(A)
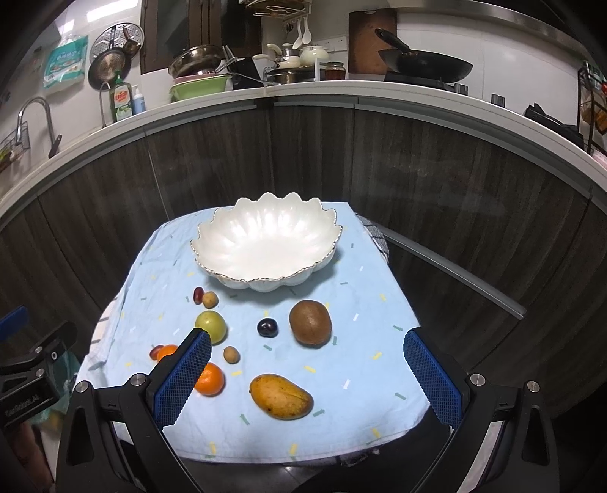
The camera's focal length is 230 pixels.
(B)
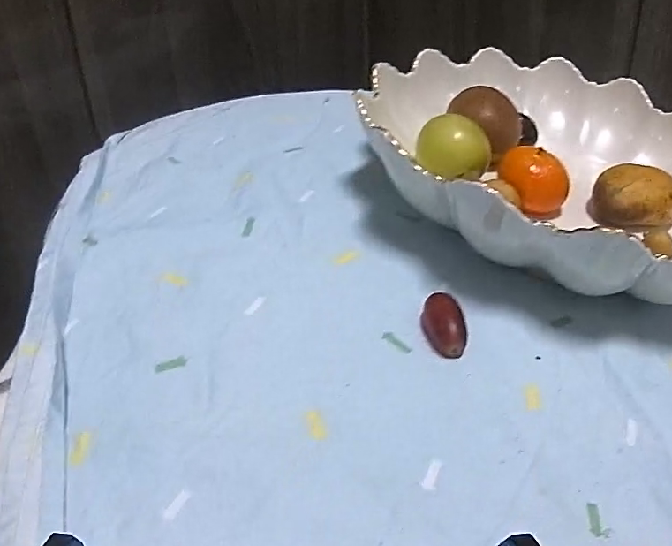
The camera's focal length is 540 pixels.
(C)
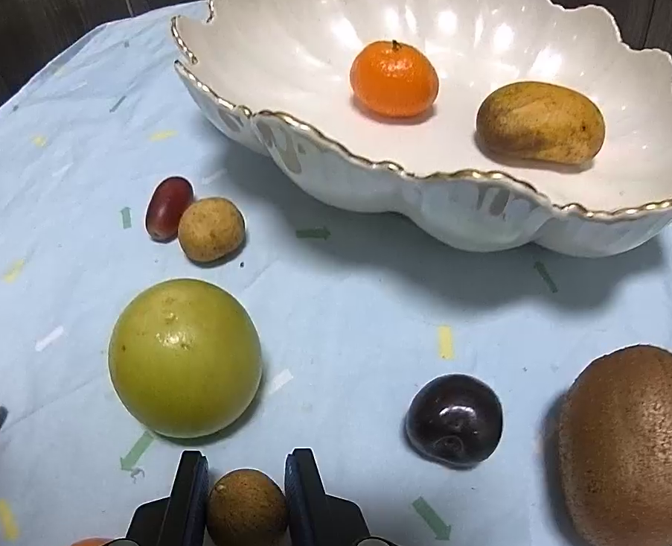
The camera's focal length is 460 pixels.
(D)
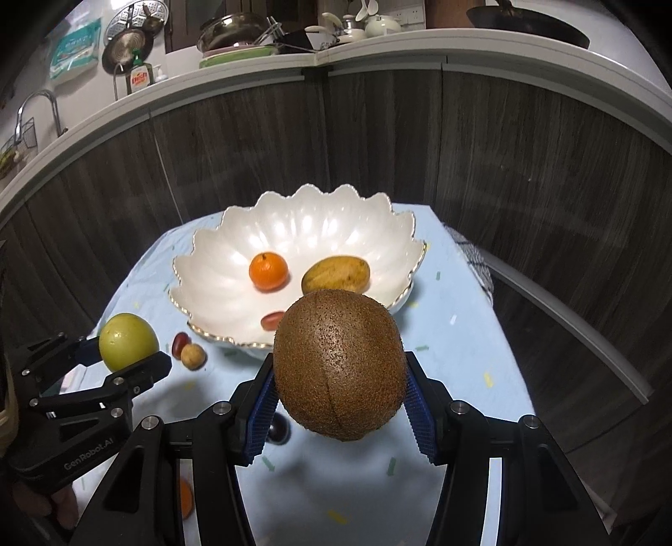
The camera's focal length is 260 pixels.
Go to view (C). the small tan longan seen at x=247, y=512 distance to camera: 9.5 cm
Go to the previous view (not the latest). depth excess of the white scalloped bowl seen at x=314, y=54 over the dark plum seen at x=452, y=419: 15.5 cm
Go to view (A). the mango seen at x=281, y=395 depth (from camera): 22.6 cm
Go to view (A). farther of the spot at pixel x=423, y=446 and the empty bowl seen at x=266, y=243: the empty bowl seen at x=266, y=243
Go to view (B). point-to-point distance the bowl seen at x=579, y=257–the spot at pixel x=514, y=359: 5.6 cm
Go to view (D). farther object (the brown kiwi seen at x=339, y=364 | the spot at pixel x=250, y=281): the spot at pixel x=250, y=281
